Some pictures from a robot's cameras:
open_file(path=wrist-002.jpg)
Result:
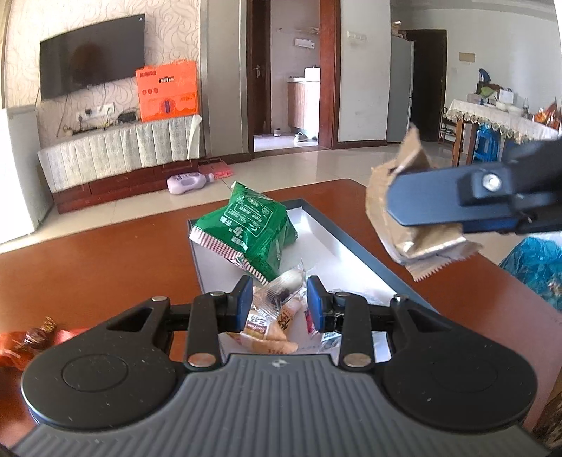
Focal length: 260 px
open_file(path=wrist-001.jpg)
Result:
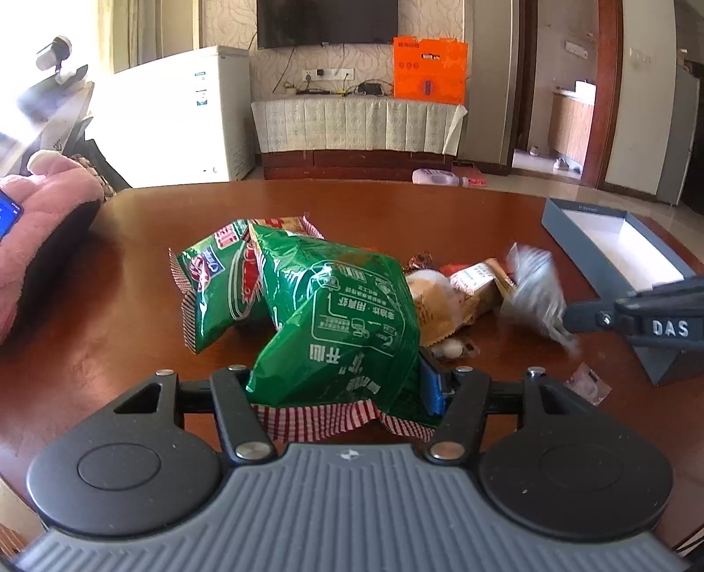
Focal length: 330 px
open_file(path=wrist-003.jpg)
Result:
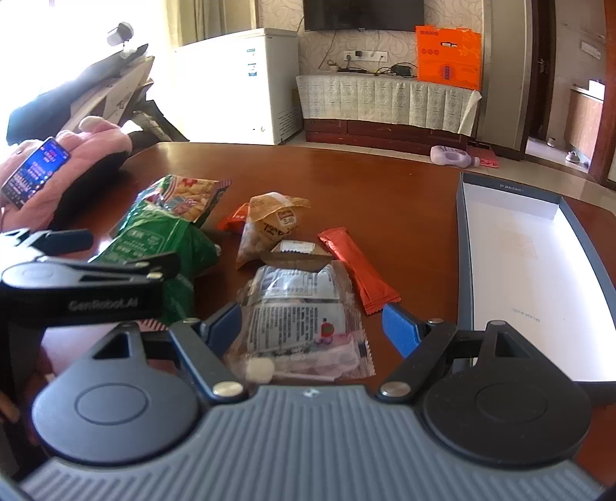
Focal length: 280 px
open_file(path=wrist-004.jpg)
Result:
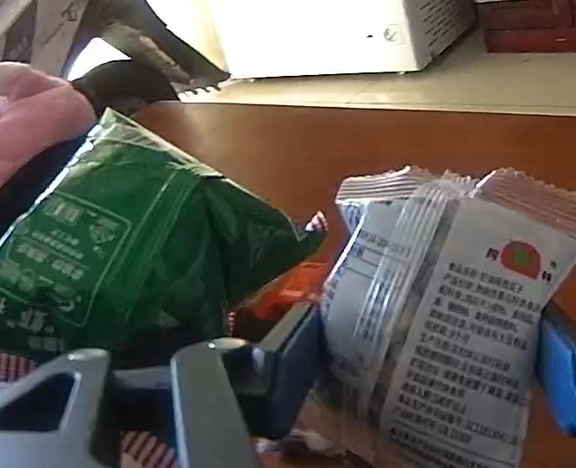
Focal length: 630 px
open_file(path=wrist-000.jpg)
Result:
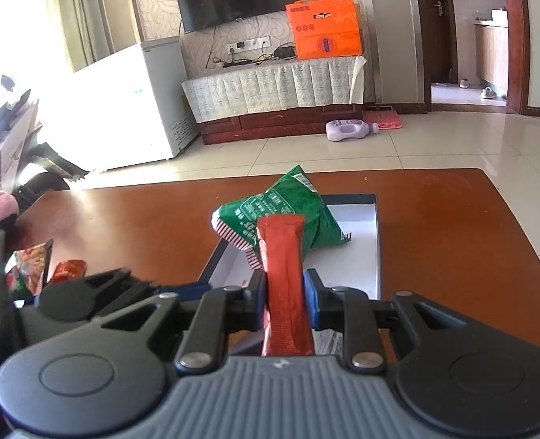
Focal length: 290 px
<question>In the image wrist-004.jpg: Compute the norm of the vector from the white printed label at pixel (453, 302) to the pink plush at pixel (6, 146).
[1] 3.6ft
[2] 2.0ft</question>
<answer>[2]</answer>
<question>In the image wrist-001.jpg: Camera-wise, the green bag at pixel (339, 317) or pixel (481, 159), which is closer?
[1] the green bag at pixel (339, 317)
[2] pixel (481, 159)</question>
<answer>[1]</answer>
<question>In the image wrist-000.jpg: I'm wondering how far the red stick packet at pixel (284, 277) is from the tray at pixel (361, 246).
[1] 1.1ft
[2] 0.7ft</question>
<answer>[2]</answer>
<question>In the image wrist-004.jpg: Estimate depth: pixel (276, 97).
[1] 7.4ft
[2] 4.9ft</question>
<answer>[1]</answer>
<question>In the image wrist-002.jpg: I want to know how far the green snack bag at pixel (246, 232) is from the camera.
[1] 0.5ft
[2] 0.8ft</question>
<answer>[2]</answer>
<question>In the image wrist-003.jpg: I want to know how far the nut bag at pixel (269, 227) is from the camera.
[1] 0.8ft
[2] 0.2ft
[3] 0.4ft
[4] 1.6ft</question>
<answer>[1]</answer>
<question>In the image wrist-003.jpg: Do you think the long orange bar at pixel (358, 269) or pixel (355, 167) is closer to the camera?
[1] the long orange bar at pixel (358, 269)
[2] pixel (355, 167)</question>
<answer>[1]</answer>
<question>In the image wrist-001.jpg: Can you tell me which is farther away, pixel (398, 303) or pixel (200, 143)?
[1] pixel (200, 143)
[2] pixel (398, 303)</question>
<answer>[1]</answer>
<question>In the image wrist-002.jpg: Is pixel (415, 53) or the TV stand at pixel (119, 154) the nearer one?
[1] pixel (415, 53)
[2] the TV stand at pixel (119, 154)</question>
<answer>[2]</answer>
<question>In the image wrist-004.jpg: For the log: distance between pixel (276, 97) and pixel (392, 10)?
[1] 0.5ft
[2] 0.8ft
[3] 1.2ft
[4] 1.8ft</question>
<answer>[4]</answer>
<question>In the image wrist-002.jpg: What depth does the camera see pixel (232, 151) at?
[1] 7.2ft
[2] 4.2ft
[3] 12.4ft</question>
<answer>[1]</answer>
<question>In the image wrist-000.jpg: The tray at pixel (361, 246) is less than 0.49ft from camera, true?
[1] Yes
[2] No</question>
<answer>[2]</answer>
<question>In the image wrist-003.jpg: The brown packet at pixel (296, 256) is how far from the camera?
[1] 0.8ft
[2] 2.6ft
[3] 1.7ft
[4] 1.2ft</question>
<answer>[1]</answer>
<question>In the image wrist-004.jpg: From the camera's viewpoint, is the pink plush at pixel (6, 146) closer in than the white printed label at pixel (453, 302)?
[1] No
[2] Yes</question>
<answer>[1]</answer>
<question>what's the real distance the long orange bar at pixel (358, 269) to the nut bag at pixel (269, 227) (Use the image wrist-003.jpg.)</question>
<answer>0.3ft</answer>
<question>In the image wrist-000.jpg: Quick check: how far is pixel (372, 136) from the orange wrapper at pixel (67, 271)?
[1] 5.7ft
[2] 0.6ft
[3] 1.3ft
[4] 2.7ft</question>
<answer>[1]</answer>
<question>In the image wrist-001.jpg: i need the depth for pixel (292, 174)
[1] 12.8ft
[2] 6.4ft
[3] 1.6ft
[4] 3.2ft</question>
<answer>[2]</answer>
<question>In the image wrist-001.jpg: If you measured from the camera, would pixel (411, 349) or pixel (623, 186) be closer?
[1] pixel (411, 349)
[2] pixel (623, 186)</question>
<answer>[1]</answer>
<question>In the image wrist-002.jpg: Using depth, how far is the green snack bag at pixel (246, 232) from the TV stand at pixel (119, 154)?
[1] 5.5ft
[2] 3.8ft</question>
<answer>[1]</answer>
